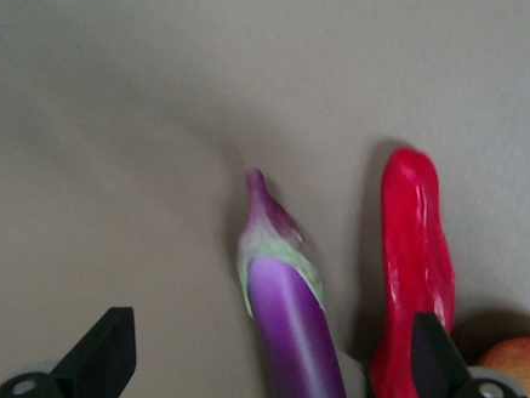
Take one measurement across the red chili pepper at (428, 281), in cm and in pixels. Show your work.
True size ≈ 3.3 cm
Endpoints: (385, 279), (454, 283)
Size in pixels = √((454 − 385)² + (283 − 279)²) = 69 px
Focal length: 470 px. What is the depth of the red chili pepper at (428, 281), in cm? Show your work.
Depth = focal length × true size ÷ size in pixels = 470 × 3.3 ÷ 69 = 22.5 cm
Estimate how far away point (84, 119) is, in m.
0.232
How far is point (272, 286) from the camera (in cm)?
21.5
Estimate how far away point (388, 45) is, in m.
0.226
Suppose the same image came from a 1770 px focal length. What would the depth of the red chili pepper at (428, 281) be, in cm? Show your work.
Depth = focal length × true size ÷ size in pixels = 1770 × 3.3 ÷ 69 = 84.7 cm
